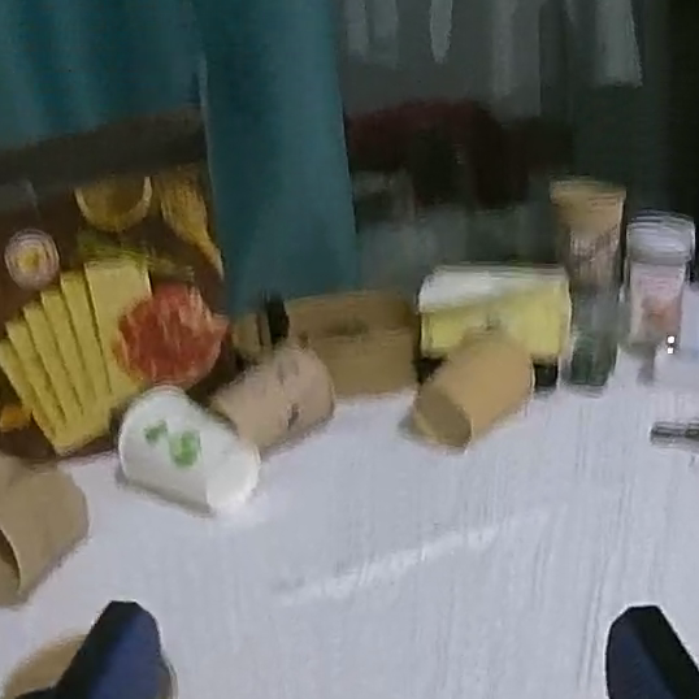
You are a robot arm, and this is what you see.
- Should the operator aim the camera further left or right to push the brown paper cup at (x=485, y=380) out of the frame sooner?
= left
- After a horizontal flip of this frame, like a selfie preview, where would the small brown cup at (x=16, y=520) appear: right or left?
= right
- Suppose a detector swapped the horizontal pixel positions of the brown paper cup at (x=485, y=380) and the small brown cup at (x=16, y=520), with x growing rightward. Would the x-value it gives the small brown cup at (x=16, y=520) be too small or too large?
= too large
